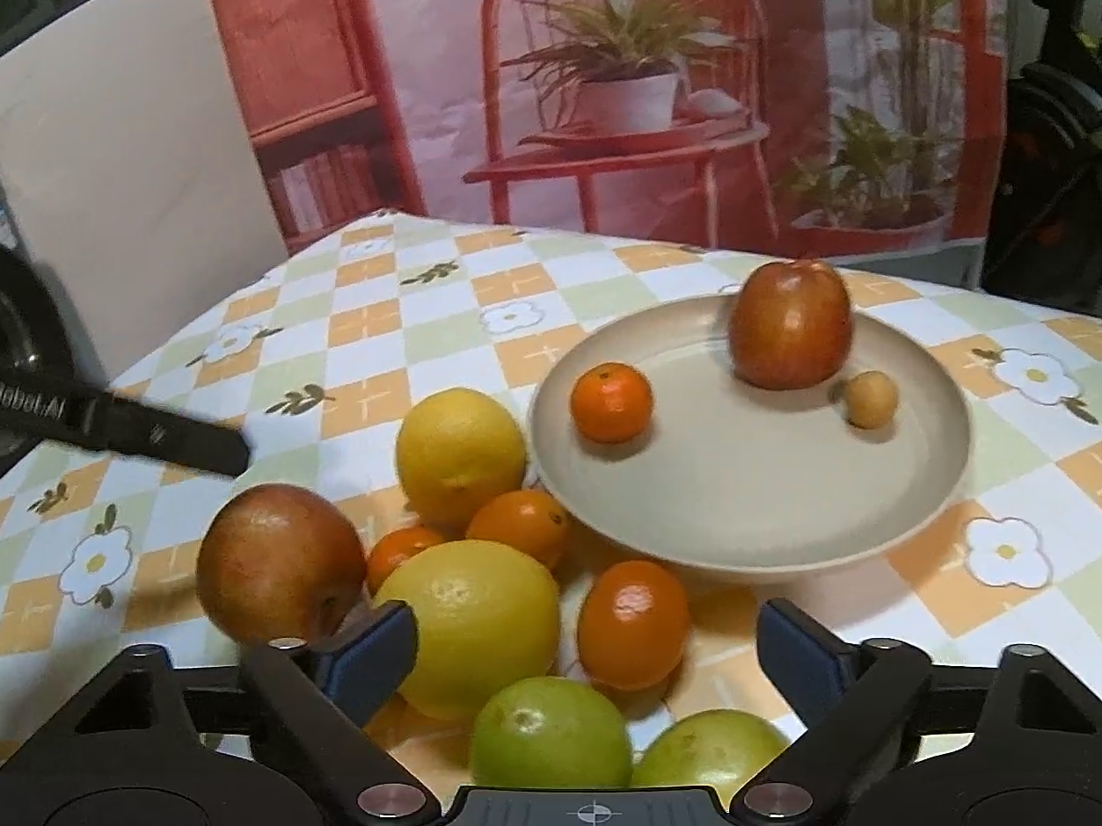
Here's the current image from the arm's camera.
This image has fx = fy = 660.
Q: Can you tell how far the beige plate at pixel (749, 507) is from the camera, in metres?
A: The beige plate at pixel (749, 507) sits about 0.262 metres away.
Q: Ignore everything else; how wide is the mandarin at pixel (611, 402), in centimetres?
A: 3.8 centimetres
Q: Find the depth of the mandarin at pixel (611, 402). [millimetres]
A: Roughly 286 millimetres from the viewpoint.
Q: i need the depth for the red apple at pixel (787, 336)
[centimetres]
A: Its depth is about 28.6 centimetres.
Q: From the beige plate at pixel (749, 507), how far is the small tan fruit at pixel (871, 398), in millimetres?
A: Around 77 millimetres.
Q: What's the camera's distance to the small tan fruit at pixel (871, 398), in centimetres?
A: Close to 27.4 centimetres.
